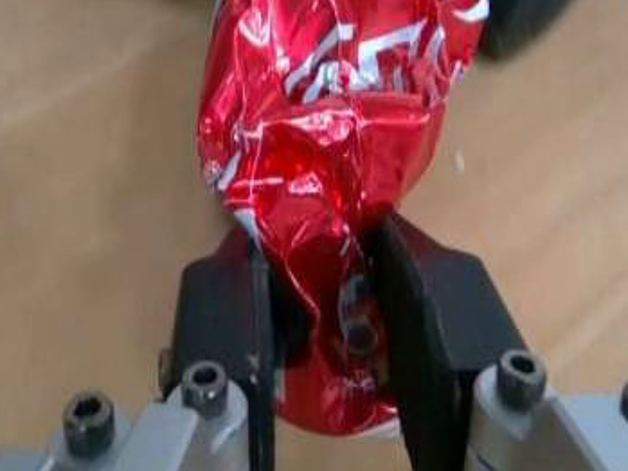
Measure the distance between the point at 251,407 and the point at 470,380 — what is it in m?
0.036

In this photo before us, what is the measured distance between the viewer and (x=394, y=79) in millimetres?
135

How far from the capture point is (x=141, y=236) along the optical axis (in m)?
0.168

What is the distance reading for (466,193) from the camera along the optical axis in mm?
186

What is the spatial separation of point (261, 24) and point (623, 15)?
0.153 metres

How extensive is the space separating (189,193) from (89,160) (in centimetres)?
3.3

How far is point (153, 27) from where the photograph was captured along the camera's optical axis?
0.199 metres

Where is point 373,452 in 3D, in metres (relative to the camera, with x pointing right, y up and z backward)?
(0.015, -0.042, -0.153)

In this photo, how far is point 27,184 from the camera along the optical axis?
169mm

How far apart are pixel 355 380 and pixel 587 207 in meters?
0.097

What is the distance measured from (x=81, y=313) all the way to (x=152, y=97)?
6.0cm

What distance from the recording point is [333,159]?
0.423 ft

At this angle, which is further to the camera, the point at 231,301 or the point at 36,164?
the point at 36,164

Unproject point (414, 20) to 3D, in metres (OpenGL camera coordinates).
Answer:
(0.023, 0.037, -0.137)

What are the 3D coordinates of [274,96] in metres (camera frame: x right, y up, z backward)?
(-0.009, 0.024, -0.133)

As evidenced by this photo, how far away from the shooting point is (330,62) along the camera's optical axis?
134 millimetres

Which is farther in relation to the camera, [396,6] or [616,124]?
[616,124]

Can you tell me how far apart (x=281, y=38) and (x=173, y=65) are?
0.237 ft

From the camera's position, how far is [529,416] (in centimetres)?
9.3

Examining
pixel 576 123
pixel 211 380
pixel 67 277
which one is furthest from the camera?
pixel 576 123

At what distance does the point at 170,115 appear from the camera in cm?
18.6

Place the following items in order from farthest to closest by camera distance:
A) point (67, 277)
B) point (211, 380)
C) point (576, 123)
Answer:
point (576, 123) > point (67, 277) > point (211, 380)
